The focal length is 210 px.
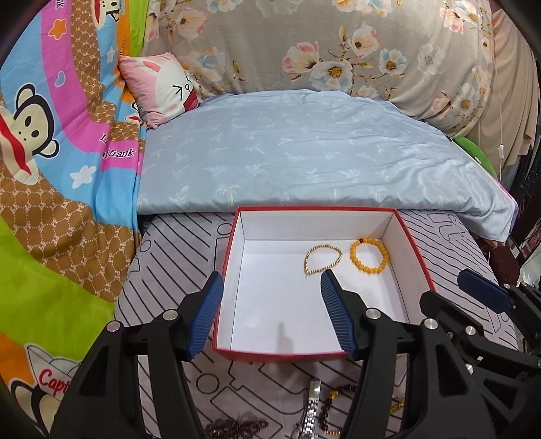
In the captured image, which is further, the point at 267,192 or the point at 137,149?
the point at 137,149

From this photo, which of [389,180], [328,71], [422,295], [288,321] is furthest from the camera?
[328,71]

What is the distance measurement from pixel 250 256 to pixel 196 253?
0.082 metres

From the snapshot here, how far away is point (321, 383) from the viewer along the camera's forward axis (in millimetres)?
165

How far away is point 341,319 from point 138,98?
0.875 meters

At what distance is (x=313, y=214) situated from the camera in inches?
10.90

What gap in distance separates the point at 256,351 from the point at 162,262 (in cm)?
18.7

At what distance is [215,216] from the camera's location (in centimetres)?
35.1

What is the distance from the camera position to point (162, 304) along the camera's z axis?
0.230 meters

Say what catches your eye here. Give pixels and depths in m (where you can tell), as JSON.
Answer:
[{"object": "metal watch", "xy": [310, 410]}, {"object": "gold chain bracelet", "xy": [323, 258]}, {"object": "striped bed cover", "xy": [169, 263], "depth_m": 0.279}, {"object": "open red-edged box", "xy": [414, 252], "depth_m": 0.214}, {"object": "yellow bead bracelet", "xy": [369, 254]}, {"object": "dark bead strand", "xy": [233, 427]}]

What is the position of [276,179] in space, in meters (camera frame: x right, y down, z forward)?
(0.011, -0.071, 0.368)

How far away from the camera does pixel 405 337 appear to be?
0.197 feet

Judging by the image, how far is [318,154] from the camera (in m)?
0.441

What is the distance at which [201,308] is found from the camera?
0.082 metres

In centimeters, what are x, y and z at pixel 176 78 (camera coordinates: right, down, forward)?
(-39.2, -58.8, 65.4)

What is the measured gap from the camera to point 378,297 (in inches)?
9.18

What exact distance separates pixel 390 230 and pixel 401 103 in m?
0.999

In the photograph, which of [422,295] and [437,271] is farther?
[437,271]
